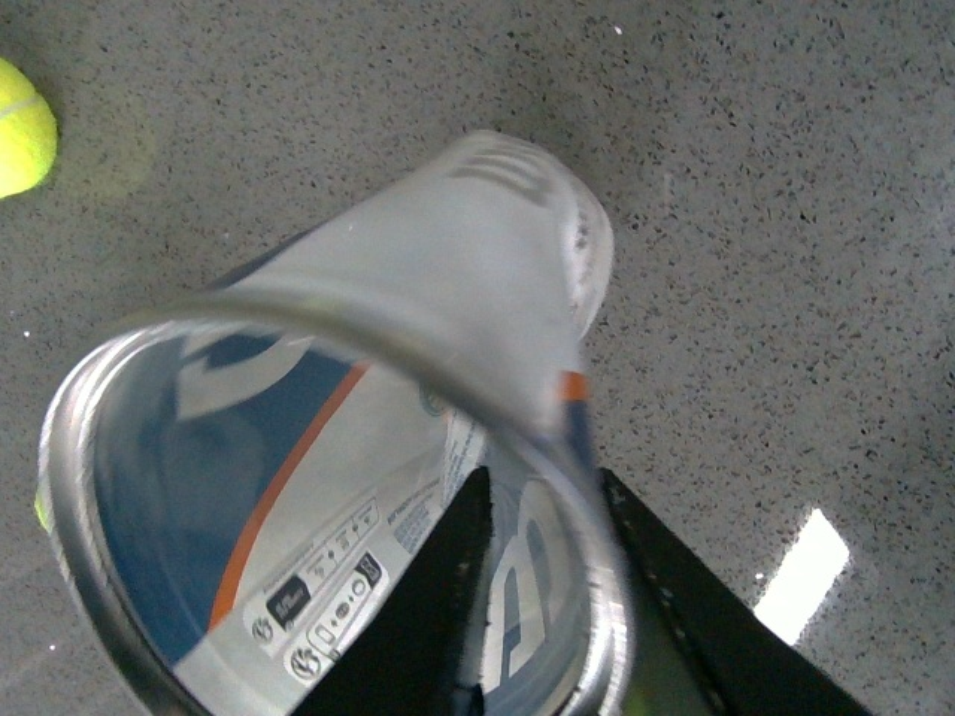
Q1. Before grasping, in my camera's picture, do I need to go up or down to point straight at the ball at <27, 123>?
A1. up

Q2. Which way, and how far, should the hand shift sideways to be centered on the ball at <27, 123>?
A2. left 22 centimeters

